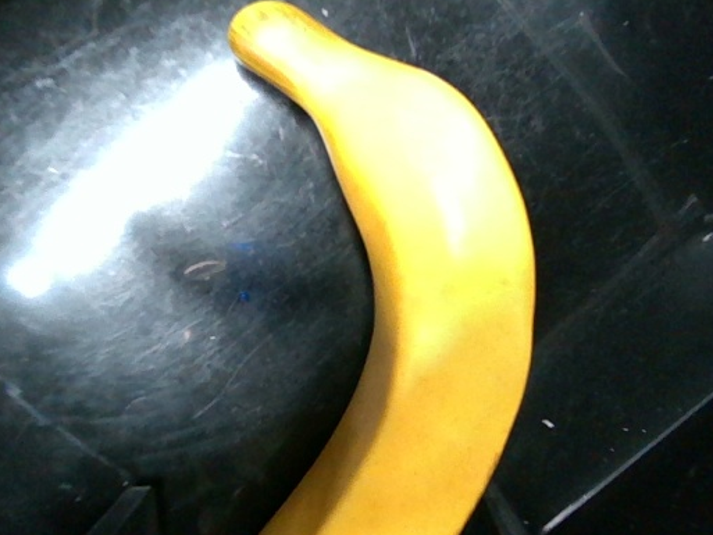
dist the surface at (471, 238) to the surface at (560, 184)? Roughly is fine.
61 mm

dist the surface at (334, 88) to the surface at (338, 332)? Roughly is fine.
65 mm

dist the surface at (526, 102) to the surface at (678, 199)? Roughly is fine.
60 mm

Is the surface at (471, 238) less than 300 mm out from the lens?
yes

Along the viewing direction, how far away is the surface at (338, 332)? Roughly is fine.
151 mm

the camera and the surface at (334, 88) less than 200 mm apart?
yes

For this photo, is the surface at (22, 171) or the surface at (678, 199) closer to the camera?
the surface at (22, 171)

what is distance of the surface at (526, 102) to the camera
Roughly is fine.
156 mm

